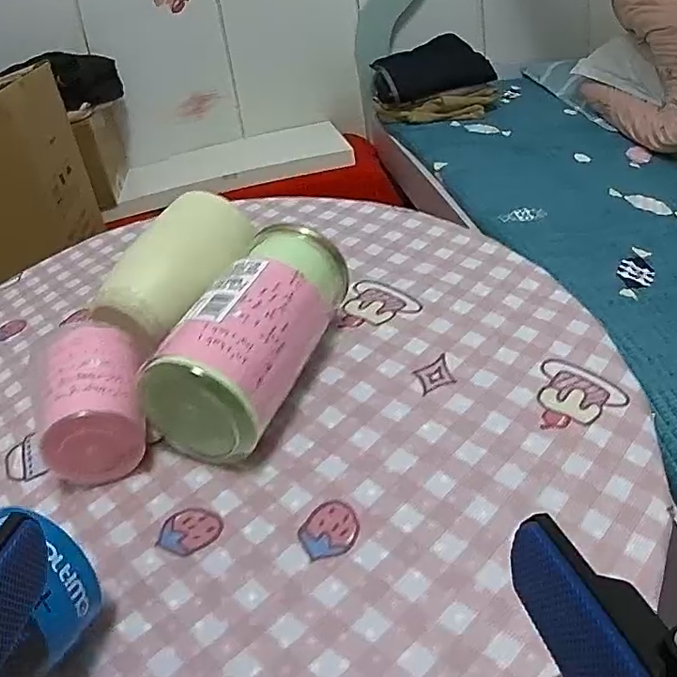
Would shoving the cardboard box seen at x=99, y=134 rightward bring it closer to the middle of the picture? yes
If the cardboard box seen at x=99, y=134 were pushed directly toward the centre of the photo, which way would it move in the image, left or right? right
